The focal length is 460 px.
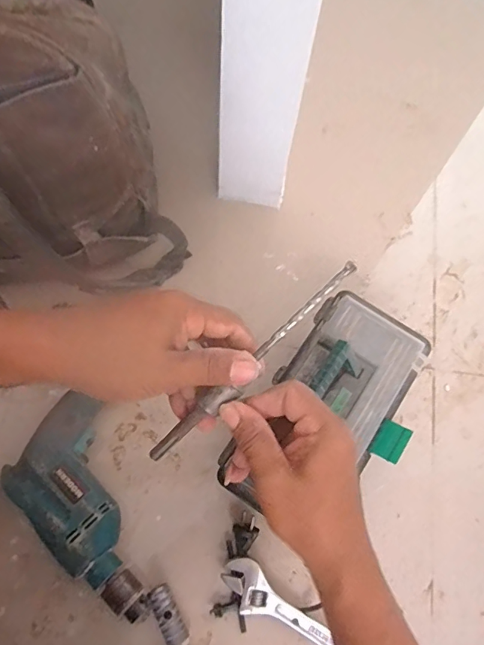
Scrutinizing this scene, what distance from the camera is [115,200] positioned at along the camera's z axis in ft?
1.944

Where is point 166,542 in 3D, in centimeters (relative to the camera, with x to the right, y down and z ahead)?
(-9.7, 28.5, 56.9)

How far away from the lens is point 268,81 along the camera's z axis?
0.586 meters

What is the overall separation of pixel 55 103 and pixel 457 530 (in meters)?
0.663

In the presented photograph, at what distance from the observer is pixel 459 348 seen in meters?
0.692

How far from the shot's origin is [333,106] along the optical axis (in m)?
0.858

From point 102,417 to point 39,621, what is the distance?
25.5cm

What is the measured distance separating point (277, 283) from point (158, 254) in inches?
7.34

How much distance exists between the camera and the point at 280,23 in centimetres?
53.8

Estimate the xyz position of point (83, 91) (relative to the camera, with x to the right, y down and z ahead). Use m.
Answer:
(-0.136, -0.196, 0.419)

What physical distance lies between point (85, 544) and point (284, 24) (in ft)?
2.052

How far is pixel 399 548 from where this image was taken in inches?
22.76

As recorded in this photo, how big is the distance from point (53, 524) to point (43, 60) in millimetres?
460

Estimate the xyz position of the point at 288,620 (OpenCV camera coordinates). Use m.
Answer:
(0.056, 0.362, 0.524)

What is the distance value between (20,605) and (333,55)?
1.002 m

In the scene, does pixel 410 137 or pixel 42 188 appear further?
pixel 410 137

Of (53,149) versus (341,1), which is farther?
(341,1)

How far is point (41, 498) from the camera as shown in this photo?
52.2 cm

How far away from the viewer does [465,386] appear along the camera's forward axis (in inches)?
26.23

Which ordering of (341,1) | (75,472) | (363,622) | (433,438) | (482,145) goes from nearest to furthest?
(363,622) < (75,472) < (433,438) < (482,145) < (341,1)

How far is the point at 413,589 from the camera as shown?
558mm

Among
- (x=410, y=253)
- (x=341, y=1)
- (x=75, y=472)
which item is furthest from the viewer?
(x=341, y=1)

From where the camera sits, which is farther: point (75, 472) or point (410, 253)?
point (410, 253)
